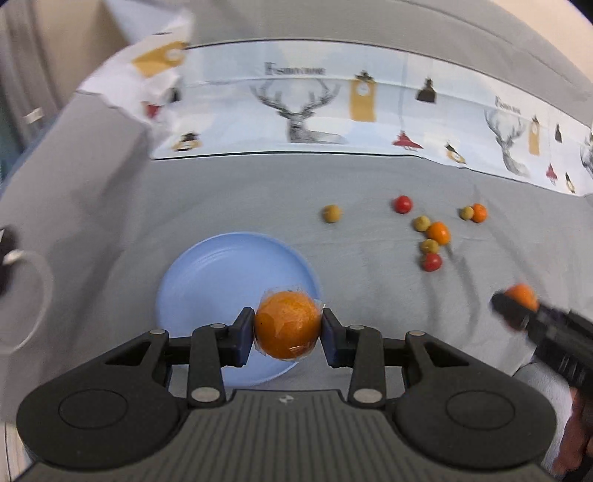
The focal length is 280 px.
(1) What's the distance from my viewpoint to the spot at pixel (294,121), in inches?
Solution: Depth: 21.9 in.
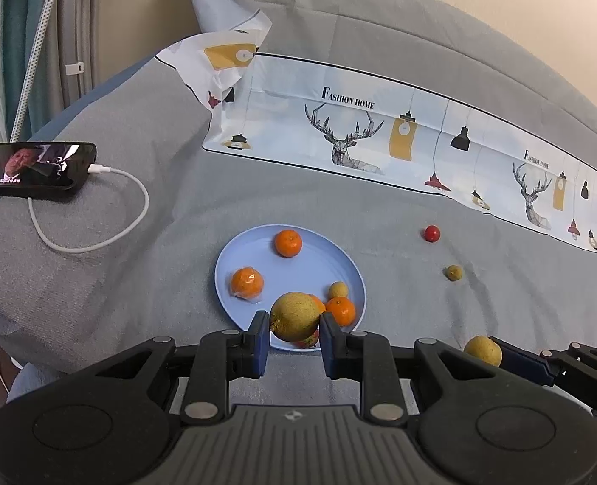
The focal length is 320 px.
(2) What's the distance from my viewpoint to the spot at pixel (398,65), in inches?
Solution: Depth: 24.6 in.
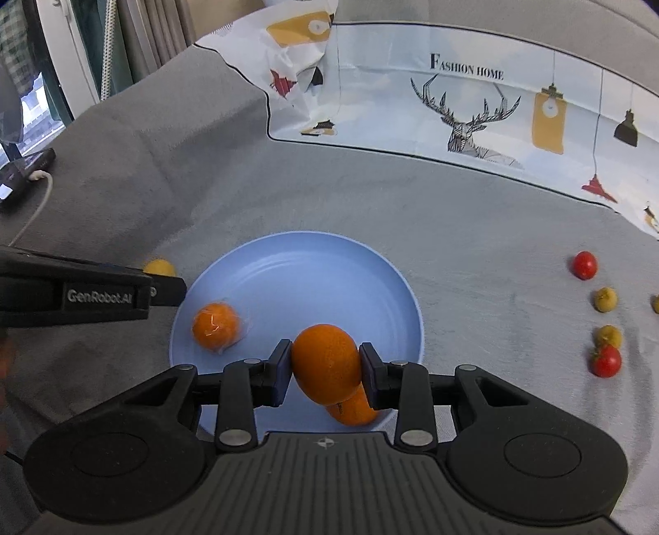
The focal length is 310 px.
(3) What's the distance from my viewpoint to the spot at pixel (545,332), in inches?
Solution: Depth: 8.9 in.
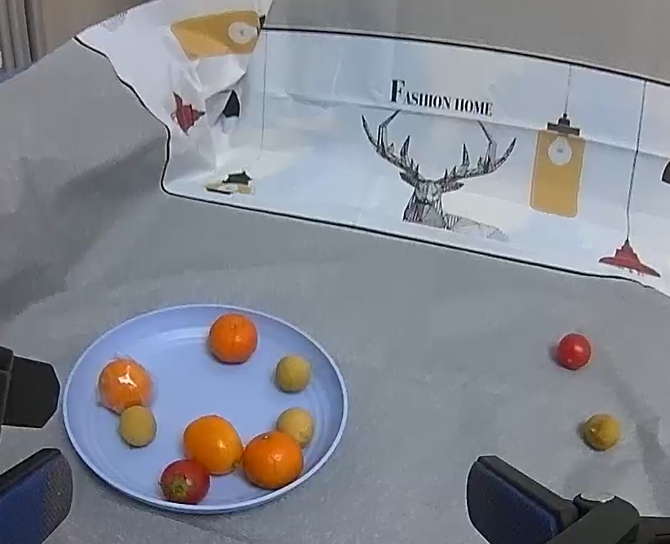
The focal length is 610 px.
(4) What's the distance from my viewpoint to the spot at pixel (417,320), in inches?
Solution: Depth: 21.4 in.
